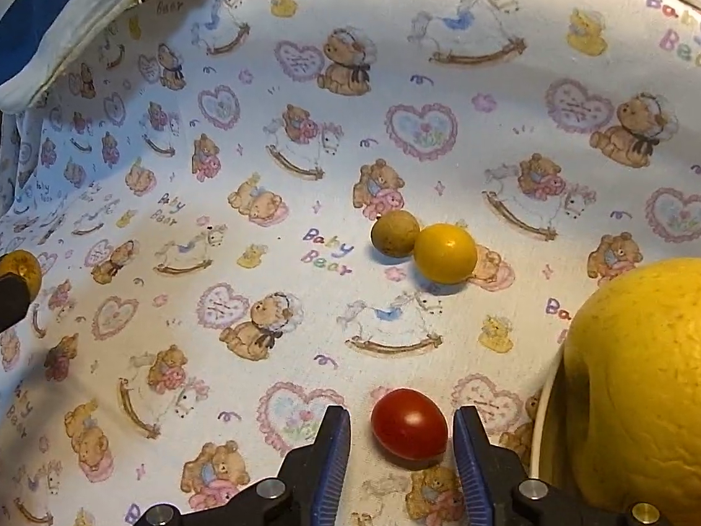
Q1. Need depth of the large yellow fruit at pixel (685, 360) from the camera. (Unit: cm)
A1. About 6.7cm

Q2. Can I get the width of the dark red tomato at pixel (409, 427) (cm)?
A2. About 2.4cm

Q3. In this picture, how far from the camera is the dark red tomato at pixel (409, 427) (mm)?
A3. About 124mm

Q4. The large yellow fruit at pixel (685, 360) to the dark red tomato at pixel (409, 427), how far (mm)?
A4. About 88mm

